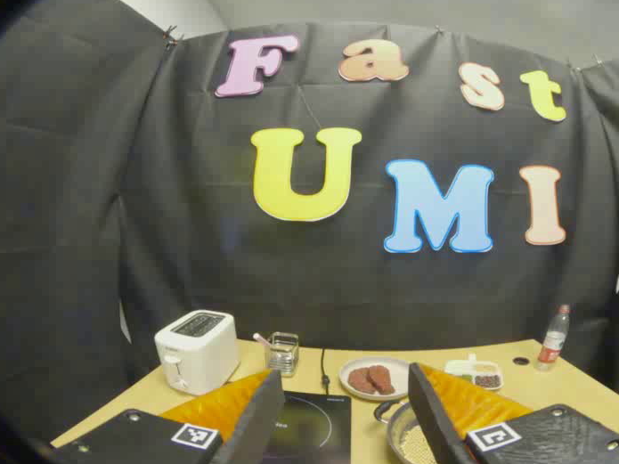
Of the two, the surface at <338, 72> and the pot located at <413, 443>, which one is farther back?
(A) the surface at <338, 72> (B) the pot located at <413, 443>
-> (A) the surface at <338, 72>
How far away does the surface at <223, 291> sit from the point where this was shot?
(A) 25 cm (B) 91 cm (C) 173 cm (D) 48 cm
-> (B) 91 cm
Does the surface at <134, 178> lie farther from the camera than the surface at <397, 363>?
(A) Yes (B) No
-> (A) Yes
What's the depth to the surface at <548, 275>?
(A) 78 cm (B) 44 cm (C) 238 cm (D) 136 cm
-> (A) 78 cm
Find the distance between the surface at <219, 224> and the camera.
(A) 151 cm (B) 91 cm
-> (B) 91 cm
